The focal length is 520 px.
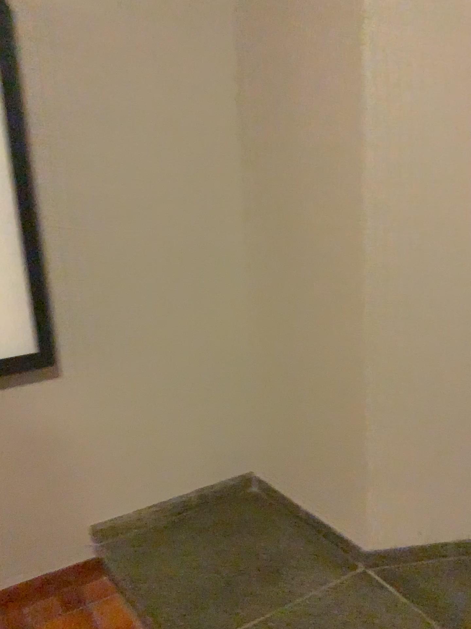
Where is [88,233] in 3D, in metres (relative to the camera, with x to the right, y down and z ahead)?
(-0.50, -0.25, 1.77)

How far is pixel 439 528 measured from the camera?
1760 millimetres

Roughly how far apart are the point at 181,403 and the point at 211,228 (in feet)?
2.27

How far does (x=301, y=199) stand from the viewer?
1.68m

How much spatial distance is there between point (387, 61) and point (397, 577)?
157 centimetres

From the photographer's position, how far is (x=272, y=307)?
2.02 metres

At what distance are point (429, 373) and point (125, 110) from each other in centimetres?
132

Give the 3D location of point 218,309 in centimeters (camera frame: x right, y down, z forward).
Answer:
(-6, 1, 205)

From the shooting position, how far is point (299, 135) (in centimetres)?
165

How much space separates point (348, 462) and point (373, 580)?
37 centimetres

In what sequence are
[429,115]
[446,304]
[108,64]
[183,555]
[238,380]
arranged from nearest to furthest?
[429,115] < [446,304] < [108,64] < [183,555] < [238,380]

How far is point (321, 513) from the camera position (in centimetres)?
189

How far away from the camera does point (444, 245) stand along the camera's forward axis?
154 centimetres

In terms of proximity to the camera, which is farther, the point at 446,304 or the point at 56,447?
the point at 56,447

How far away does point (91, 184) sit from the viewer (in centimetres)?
175

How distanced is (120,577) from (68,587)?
0.90 feet

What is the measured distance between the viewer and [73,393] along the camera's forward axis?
1.85 m

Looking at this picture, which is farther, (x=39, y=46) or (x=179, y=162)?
(x=179, y=162)

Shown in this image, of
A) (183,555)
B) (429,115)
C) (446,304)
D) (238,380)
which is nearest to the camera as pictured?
(429,115)

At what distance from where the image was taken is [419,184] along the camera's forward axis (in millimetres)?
1500

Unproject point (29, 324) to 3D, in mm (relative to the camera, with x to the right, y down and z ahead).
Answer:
(-679, 55, 1731)

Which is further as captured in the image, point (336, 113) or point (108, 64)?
point (108, 64)

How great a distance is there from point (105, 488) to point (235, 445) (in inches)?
21.5
